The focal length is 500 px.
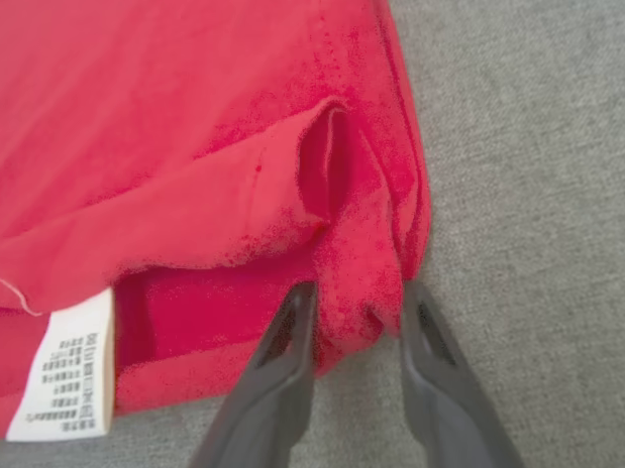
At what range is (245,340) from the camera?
12.0cm

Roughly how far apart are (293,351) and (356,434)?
0.120 feet

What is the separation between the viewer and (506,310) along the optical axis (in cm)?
9.5

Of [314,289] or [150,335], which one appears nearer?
[314,289]

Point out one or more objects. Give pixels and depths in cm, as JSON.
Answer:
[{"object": "white label", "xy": [67, 369], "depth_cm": 12.3}]

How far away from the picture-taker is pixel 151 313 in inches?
5.29

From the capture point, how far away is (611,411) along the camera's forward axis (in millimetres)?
84

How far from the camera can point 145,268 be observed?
0.137m

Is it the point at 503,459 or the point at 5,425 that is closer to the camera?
the point at 503,459

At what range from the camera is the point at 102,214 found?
13.5cm

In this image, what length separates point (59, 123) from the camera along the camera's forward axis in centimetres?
16.8

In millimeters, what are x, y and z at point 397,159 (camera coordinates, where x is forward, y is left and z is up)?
(113, -20, 17)

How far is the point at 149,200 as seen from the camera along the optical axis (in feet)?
0.418

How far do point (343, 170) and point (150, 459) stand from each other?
8.7cm

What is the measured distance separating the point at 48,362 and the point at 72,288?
0.019 m

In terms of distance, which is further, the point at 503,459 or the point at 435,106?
the point at 435,106

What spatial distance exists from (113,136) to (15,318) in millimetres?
59

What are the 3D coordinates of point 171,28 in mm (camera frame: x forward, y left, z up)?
(158, 43, 63)
